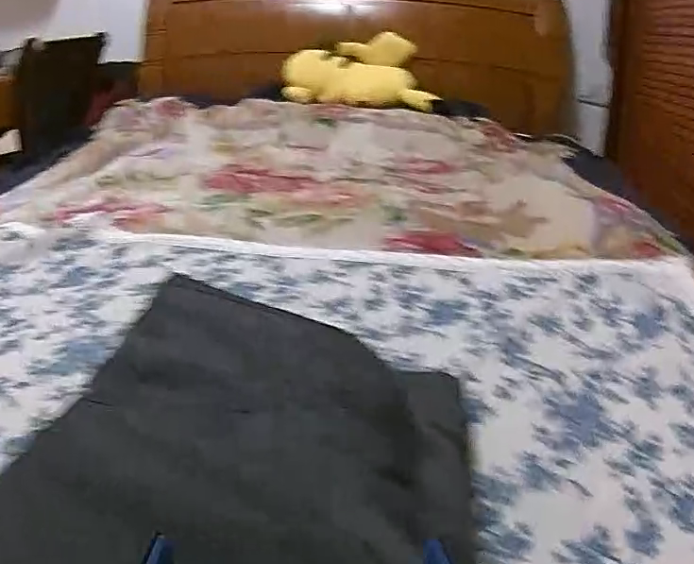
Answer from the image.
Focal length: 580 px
Tell me if the surface at (376, 281) is beyond 2 meters from the camera. Return a boolean.
False

Tell me if the surface at (543, 179) is beyond 0.57 meters from the camera. Return a boolean.
True

Tell me if the surface at (341, 16) is beyond 3 meters from the camera. Return a boolean.
False

Tell me if the surface at (525, 168) is beyond 2 meters from the camera. Return a boolean.
False

Tell me if the surface at (514, 407) is beyond 0.2 meters from the camera. Return a boolean.
True

Tell me if the surface at (247, 34) is beyond 1 meter from the camera. Return a boolean.
True

camera to the surface at (522, 122) distance pls
In m, please.
1.90 meters

